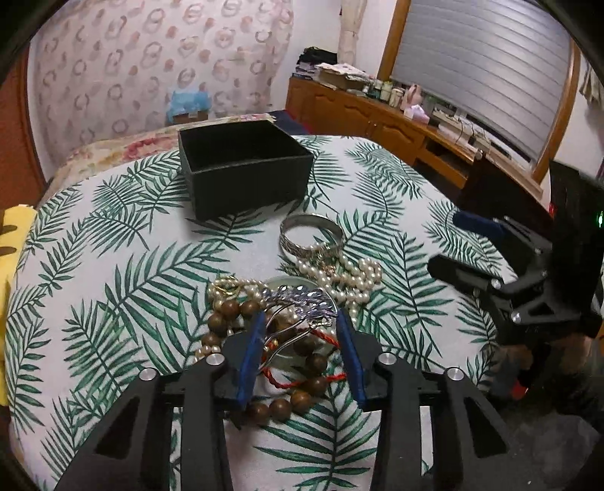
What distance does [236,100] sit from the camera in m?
1.696

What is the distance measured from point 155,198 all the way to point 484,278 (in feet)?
1.036

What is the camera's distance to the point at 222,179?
191 millimetres

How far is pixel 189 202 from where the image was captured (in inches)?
9.09

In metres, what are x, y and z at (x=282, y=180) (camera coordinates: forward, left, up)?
(0.229, 0.020, 0.078)

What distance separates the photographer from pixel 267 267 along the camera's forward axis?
194 mm

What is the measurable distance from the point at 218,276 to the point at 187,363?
0.246 ft

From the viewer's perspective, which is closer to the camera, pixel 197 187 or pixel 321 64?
pixel 197 187

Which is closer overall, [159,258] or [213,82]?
[159,258]

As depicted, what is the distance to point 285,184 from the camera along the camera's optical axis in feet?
0.777

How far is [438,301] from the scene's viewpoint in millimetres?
203

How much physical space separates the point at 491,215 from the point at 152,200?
96.7 centimetres

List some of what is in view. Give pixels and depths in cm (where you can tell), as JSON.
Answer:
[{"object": "wooden bead bracelet", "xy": [279, 400]}, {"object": "bench", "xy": [113, 264], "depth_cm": 16.2}, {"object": "silver bangle", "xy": [312, 234]}, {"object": "black box", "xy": [245, 178], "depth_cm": 20.3}, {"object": "silver hair comb", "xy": [302, 306], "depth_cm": 15.6}, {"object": "pearl strand", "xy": [340, 272]}]

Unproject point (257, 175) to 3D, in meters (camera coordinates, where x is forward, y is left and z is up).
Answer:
(0.208, 0.042, 0.077)

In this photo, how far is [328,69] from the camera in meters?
1.365

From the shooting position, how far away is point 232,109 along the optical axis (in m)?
1.741

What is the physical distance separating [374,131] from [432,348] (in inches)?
60.33
